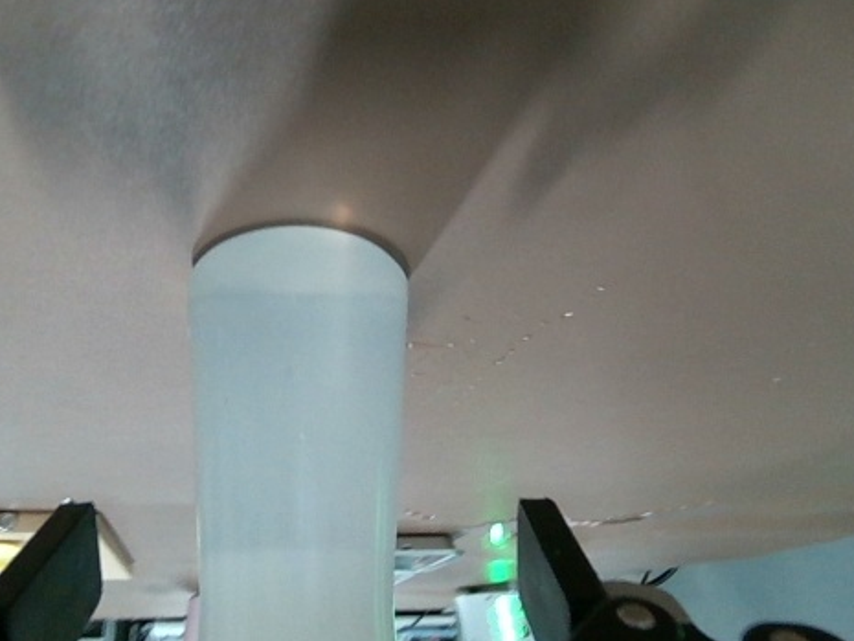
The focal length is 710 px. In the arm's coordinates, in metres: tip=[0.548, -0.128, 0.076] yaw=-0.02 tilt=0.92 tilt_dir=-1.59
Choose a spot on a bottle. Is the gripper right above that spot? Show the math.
Bottle: pixel (298, 432)
Where the gripper would land: (314, 214)
Gap right in the picture ≈ -0.005 m
Gap up in the picture ≈ -0.017 m
Picture right, in the arm's axes = (cos(yaw), sin(yaw)) = (cos(-0.02), sin(-0.02)) = (1.000, -0.020)
Picture up, in the arm's axes = (-sin(yaw), cos(yaw)) = (0.020, 1.000)
Move = gap right × picture right + gap up × picture up = -0.005 × (1.000, -0.020) + (-0.017) × (0.020, 1.000) = (-0.005, -0.017) m
Goal = tip + move = (0.548, -0.128) + (-0.005, -0.017) = (0.543, -0.145) m
Length of the move = √((-0.005)² + (-0.017)²) = 0.018 m
Lined up (within 0.02 m)? 0.018 < 0.02, so yes
